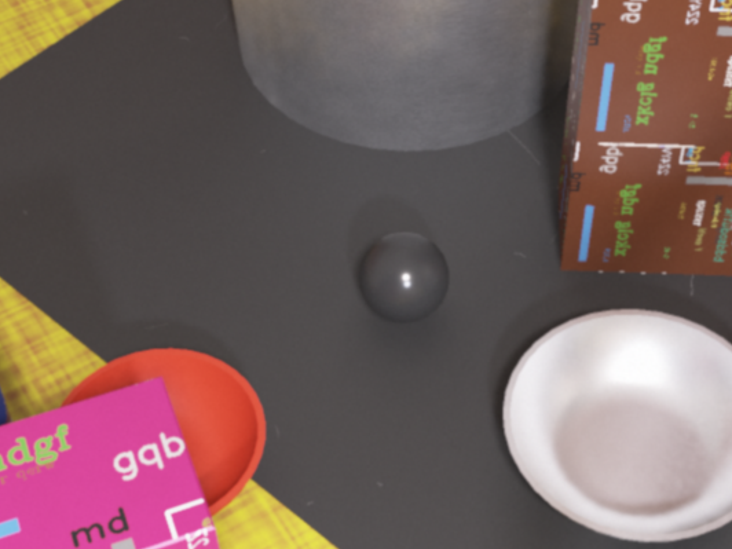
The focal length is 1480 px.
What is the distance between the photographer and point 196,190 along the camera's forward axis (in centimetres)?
76.4

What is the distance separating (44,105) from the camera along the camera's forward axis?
806mm

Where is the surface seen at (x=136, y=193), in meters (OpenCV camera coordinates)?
(-0.117, -0.042, 0.763)

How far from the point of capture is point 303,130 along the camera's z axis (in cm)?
79.0

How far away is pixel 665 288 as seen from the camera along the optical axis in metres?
0.716

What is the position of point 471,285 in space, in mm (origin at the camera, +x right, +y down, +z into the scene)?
(51, 5, 720)

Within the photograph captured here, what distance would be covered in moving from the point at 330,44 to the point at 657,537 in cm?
29.1

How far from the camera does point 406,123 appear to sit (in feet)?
2.498

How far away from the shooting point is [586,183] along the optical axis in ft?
2.213

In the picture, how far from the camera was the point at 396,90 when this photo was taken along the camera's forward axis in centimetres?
74.3

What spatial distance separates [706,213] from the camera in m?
0.685

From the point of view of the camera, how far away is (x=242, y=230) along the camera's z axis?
0.746 metres

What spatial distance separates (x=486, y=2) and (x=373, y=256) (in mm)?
135

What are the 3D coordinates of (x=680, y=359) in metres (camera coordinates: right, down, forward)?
(0.143, 0.039, 0.669)

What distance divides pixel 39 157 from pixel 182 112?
0.079m
